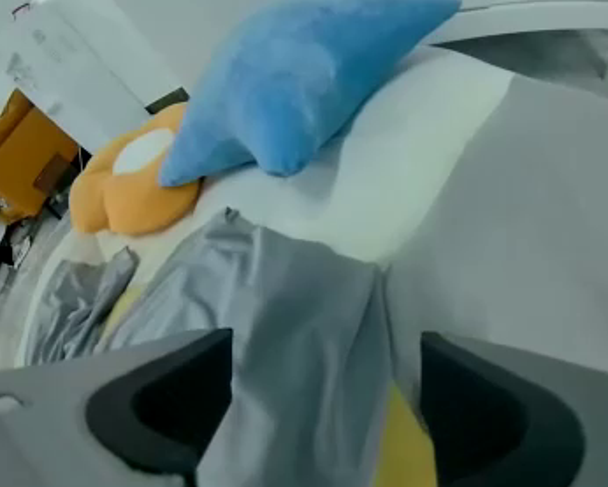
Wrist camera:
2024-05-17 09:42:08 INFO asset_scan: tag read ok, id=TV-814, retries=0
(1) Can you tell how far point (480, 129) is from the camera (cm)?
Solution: Approx. 19.0 cm.
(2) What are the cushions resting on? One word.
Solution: Bed
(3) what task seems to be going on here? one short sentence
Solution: The gripper seems to be handling or tidying grey fabric on a bed.
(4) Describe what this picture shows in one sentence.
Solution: A wrist or gripper camera looks over a bed-like surface with rumpled grey fabric, a blue star-like cushion and an orange flower-like one, with dark gripper fingers at the bottom edge.
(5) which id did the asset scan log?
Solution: TV-814
